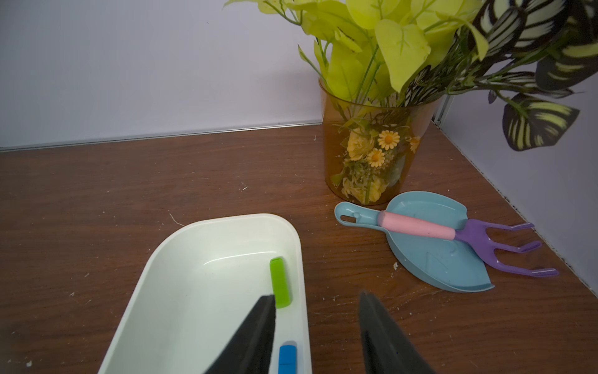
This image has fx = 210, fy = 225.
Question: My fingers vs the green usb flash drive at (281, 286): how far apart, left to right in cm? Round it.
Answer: left 4

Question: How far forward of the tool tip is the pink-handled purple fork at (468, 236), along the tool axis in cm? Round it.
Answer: 18

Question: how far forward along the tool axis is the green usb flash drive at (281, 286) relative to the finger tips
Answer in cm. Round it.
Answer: 12

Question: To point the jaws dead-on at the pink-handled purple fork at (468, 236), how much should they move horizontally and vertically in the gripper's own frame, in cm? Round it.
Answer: right 22 / down 10

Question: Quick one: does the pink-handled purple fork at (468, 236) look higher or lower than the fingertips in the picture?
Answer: higher

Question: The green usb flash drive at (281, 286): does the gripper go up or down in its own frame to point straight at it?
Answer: down

